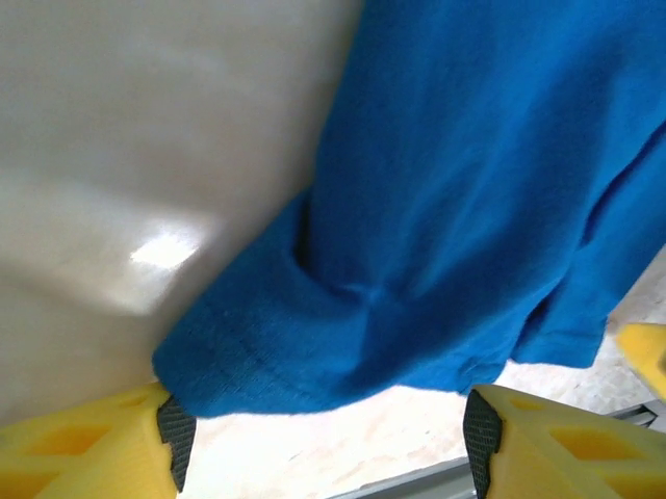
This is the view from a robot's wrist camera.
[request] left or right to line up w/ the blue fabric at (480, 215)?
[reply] right
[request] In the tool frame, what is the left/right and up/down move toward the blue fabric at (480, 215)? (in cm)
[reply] right 4.3 / up 3.1
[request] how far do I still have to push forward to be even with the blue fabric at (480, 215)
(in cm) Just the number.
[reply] 4.0
